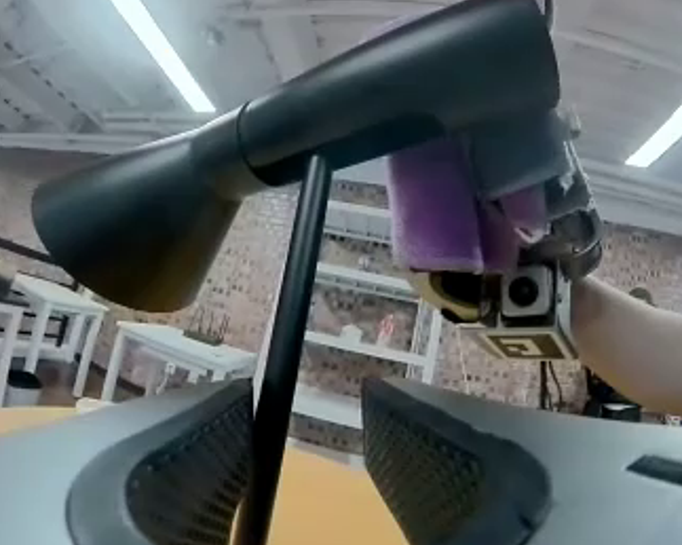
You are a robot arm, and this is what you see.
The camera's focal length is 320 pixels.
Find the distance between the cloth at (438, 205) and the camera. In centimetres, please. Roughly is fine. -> 13
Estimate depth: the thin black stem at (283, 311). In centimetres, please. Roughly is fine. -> 12
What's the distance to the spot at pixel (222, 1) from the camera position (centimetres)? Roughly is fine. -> 159
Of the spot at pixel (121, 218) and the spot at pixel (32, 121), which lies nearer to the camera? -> spot at pixel (121, 218)
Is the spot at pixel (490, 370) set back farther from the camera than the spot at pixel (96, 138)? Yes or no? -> No.
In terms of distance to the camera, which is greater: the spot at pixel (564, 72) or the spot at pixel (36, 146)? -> spot at pixel (36, 146)
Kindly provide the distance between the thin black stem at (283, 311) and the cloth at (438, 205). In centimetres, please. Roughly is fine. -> 7
